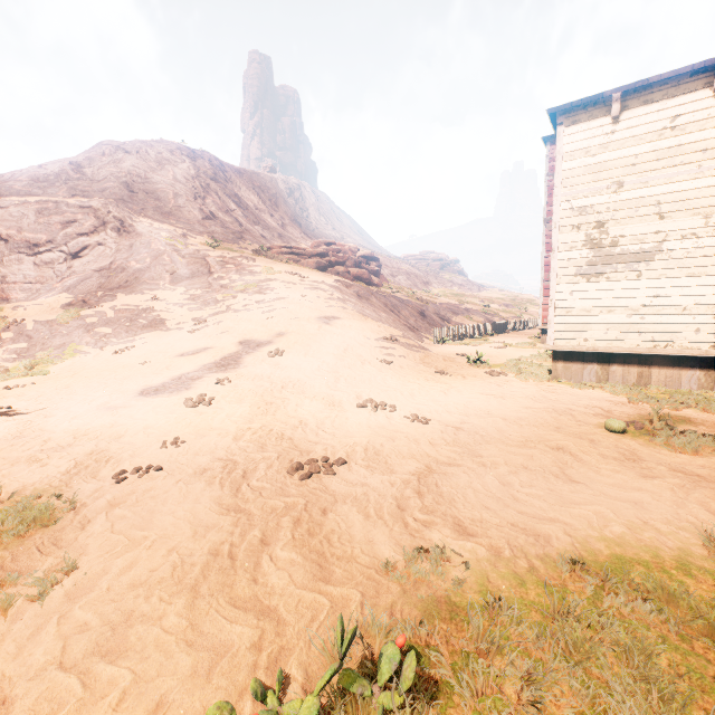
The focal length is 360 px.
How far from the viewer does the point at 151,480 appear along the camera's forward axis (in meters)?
4.39

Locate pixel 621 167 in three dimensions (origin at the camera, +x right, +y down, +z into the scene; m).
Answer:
(6.43, -4.63, 8.70)

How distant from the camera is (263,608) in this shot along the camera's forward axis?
8.13 ft

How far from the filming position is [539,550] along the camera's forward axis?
121 inches

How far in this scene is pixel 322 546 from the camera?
309 centimetres

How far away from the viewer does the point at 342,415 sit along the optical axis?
6.96m

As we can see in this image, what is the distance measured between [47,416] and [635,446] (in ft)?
35.2

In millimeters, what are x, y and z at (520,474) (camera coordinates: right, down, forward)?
(2048, 1471, 4504)

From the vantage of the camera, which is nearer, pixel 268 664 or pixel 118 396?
pixel 268 664

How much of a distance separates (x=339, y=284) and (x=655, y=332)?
17.6m

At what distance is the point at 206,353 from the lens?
12430 mm

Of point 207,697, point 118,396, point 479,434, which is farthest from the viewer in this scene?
point 118,396

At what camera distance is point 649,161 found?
838 cm

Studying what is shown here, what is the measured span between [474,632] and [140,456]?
486cm

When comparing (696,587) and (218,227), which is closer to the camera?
(696,587)

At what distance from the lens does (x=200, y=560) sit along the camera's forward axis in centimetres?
293

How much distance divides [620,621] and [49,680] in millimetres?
3439

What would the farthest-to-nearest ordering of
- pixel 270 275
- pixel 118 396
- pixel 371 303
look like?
pixel 371 303 → pixel 270 275 → pixel 118 396

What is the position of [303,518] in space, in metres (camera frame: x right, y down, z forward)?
(-0.53, 1.59, 3.52)

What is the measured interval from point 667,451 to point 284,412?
6214 millimetres

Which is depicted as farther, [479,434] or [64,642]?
[479,434]

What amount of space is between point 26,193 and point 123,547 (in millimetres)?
42783

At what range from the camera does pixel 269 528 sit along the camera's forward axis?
3.36m
